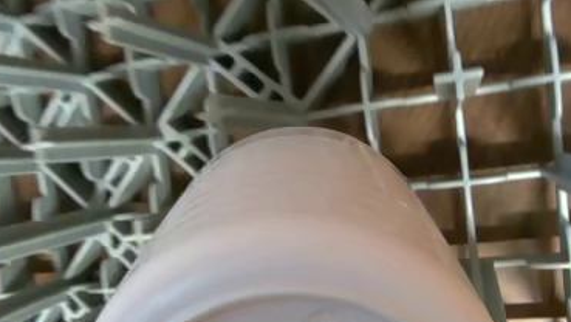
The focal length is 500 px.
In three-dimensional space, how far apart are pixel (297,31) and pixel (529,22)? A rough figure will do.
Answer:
My estimate is 10 cm.
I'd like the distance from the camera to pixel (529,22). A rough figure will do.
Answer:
Around 21 cm.
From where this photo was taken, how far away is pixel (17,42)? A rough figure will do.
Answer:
Maybe 28 cm.
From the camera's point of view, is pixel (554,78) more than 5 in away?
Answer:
yes
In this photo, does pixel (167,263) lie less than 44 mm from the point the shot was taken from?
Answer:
no
